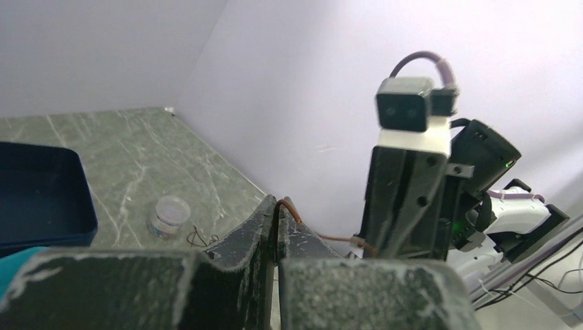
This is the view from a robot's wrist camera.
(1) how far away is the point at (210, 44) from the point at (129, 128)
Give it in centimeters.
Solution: 33.8 centimeters.
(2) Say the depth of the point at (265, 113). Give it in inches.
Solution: 33.6 inches.
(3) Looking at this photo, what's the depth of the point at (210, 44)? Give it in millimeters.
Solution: 856 millimeters.
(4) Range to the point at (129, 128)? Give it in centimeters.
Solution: 71.5 centimeters.
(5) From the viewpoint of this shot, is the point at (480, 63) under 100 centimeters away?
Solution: Yes.
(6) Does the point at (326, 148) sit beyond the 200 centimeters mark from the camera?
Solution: No.
